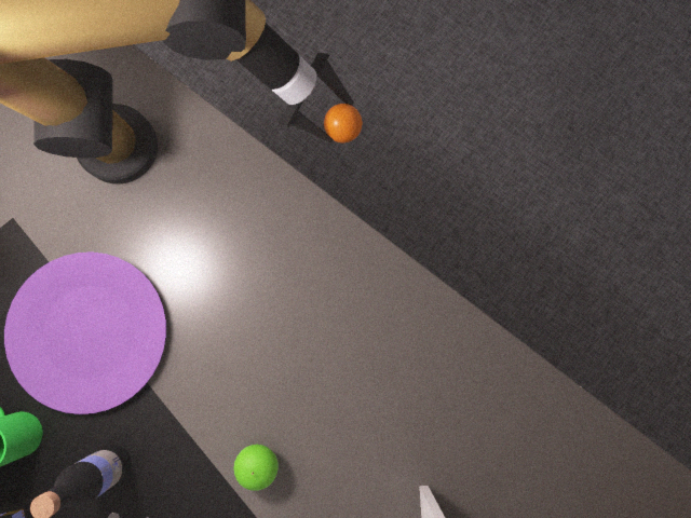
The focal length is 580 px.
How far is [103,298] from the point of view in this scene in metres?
0.99

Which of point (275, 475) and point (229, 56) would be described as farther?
point (275, 475)

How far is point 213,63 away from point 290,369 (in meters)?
1.31

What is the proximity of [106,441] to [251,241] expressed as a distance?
0.41m

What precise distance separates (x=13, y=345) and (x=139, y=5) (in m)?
0.62

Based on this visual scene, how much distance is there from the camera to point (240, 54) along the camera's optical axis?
76.2cm

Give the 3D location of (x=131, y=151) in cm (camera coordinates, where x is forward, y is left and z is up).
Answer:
(98.3, 36.3, 18.2)

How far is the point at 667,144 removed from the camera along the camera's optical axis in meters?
1.92

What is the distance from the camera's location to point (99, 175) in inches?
38.64

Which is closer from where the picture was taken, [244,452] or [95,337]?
[244,452]

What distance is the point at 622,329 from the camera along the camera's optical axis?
1.85 meters

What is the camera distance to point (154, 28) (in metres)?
0.69

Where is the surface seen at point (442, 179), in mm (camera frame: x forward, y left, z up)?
(1897, -316, 260)

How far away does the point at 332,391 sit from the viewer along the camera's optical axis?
0.98m

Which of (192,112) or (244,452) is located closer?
(244,452)

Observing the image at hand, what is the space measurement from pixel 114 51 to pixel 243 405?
0.67m

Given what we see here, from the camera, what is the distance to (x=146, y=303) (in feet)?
3.22
